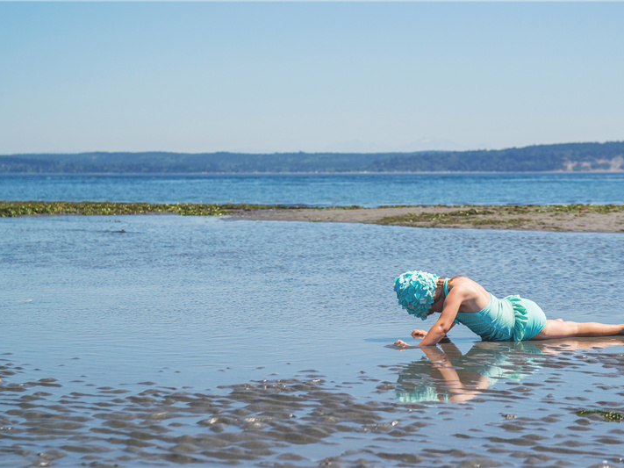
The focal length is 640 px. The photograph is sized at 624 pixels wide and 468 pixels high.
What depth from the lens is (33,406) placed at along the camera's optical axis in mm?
5767

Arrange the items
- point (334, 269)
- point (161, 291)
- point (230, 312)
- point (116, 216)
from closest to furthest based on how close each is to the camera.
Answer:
point (230, 312)
point (161, 291)
point (334, 269)
point (116, 216)

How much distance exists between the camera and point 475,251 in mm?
18200

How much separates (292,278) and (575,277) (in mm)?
5898

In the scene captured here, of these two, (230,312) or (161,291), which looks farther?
(161,291)

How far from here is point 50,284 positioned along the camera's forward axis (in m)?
13.1

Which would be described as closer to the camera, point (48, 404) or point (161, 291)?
point (48, 404)

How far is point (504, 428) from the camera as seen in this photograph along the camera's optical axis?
5.03 meters

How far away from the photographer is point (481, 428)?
502 centimetres

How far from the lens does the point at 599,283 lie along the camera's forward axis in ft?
40.7

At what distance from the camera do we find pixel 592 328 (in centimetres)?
823

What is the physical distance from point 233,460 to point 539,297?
806 cm

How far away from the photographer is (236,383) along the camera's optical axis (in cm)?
641

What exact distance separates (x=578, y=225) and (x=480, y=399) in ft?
72.9

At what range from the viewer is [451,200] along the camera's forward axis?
59.8 metres

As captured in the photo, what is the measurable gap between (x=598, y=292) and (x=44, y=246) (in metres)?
16.8

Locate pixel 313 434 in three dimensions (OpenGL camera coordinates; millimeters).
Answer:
(14, -1558, -4977)

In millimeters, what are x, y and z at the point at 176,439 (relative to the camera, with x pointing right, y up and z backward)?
(-1032, -1568, -4894)

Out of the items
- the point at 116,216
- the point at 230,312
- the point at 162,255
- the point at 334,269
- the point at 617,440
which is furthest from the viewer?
the point at 116,216

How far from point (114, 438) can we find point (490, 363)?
4205mm

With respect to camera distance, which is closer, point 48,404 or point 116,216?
point 48,404

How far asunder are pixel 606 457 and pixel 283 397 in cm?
276

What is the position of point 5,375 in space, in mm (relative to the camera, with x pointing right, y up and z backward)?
(-3222, -1487, -6770)
